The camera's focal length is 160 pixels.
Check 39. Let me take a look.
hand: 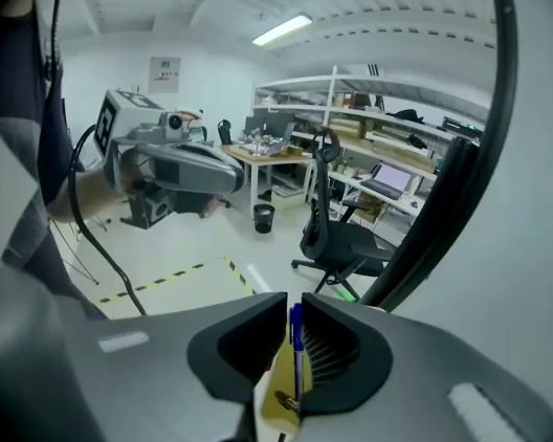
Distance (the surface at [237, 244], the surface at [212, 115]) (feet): 7.8
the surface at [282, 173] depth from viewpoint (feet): 9.5
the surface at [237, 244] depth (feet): 5.2
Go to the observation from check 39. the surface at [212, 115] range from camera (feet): 8.0
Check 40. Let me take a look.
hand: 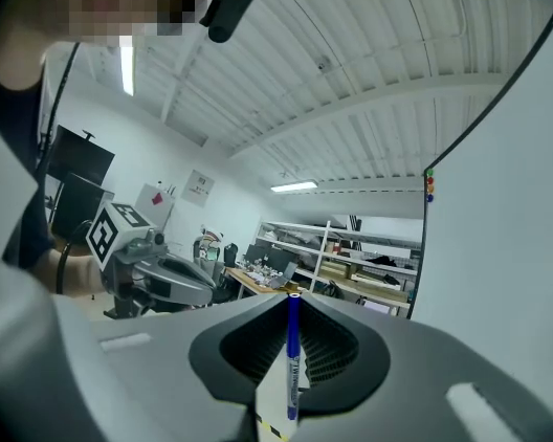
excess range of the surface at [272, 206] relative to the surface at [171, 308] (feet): 12.8
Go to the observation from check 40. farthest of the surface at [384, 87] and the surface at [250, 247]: surface at [250, 247]
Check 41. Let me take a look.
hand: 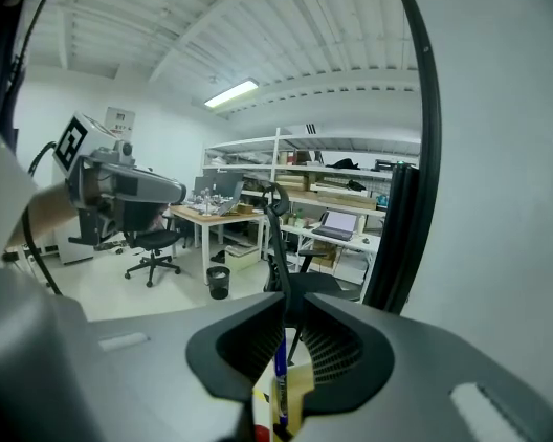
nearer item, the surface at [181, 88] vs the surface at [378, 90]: surface at [378, 90]
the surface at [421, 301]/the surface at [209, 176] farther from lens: surface at [209, 176]
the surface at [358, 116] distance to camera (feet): 6.7
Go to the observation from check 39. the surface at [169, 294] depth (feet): 3.4
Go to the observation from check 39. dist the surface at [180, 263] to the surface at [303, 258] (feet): 3.7
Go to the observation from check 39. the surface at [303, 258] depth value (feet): 4.9
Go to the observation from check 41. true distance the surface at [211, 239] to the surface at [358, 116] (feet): 10.9
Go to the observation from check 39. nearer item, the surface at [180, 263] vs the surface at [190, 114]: surface at [180, 263]
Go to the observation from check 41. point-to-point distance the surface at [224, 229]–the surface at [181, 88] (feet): 9.2
